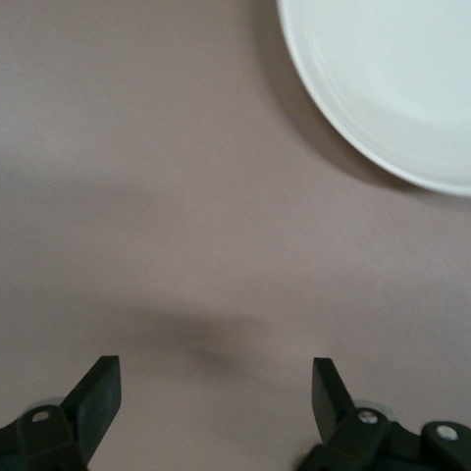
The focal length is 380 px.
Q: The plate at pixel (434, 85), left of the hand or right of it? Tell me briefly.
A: Easy: right.
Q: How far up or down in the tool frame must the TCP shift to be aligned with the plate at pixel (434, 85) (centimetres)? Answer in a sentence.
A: Go 14.1 cm up.
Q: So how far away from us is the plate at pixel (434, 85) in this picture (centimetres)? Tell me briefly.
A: Somewhere near 20.4 cm.
